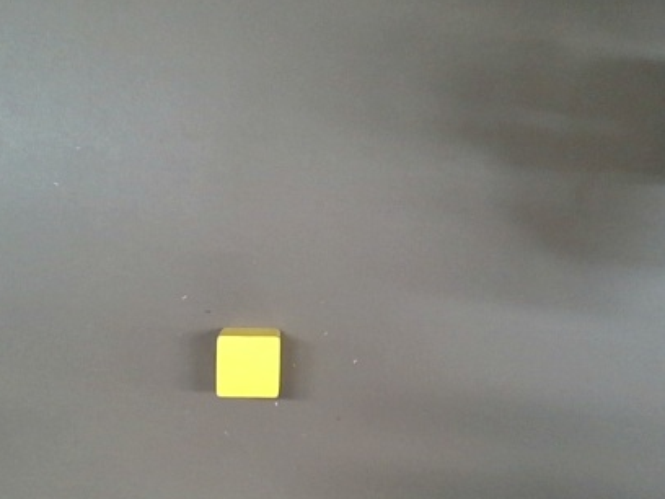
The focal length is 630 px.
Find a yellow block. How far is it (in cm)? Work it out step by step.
Pixel: (248, 349)
Opposite edges: (247, 328), (247, 397)
Size in pixels = 397 − 328 = 69 px
Real size ≈ 5.5 cm
Distance from the camera = focal length × real size ÷ size in pixels = 630 × 5.5 ÷ 69 = 50.2 cm
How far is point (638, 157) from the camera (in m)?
0.520
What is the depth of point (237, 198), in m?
0.527
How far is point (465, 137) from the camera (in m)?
0.519
